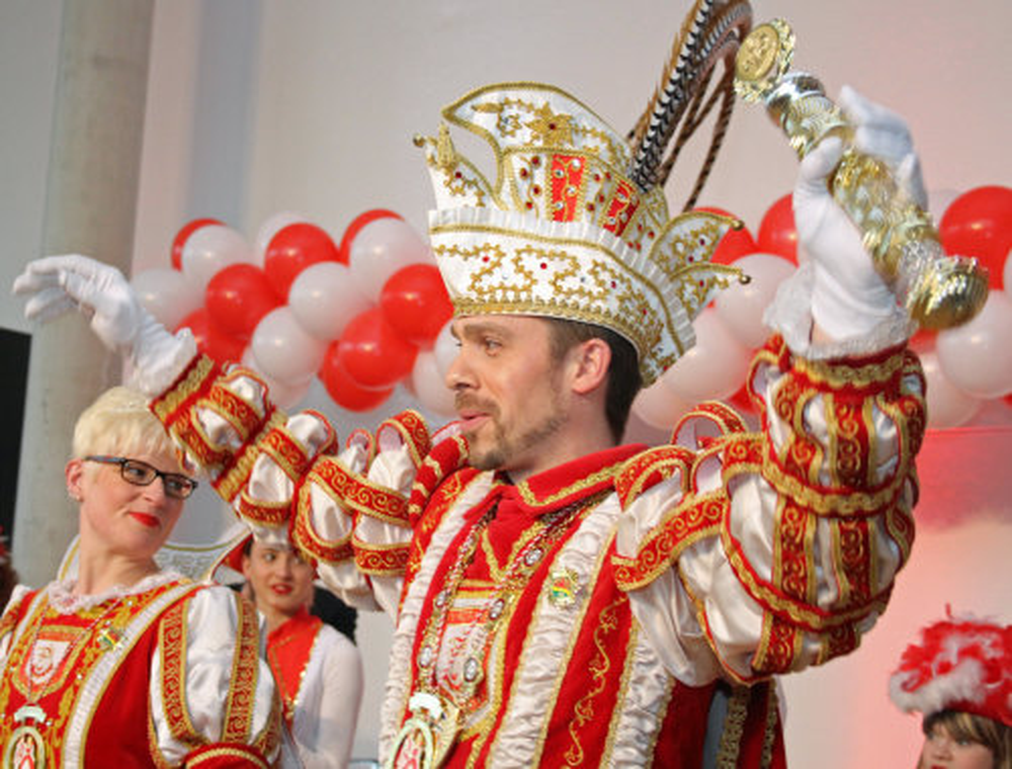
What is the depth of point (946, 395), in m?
4.28
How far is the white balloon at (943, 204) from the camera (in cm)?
446.5
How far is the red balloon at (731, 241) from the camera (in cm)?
474.2
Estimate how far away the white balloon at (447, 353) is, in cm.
512.9
